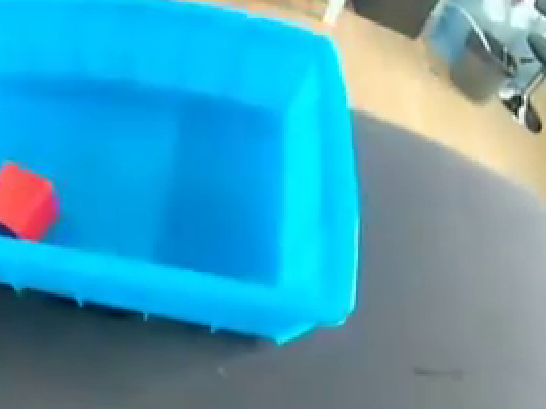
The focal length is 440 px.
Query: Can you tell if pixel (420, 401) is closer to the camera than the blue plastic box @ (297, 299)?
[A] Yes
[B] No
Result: B
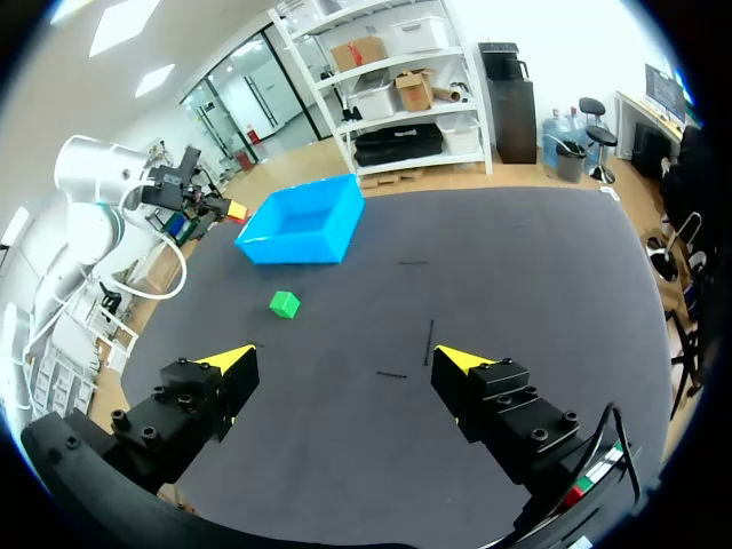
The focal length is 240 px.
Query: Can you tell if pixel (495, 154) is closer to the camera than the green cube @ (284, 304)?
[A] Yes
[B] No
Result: B
